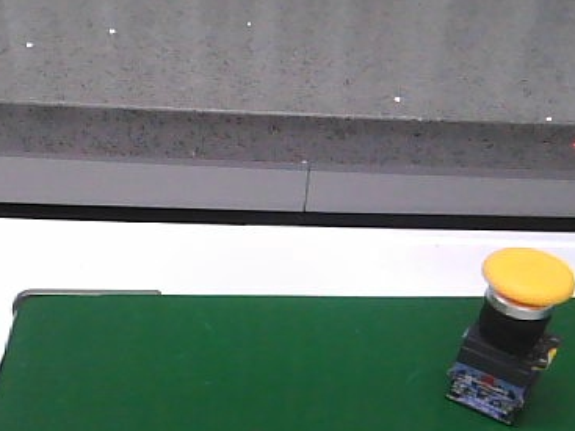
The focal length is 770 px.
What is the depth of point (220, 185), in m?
0.595
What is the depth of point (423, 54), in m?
0.657
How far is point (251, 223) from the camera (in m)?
0.619
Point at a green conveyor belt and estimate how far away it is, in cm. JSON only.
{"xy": [119, 387], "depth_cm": 36.7}
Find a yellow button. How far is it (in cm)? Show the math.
Pixel: (533, 278)
Edges: (484, 277), (574, 277)
Span in the image = 574 - 484 = 90 px
Actual span ~ 3.6 cm
Depth = focal length * actual span / span in the image = 770 * 3.6 / 90 = 30.8 cm
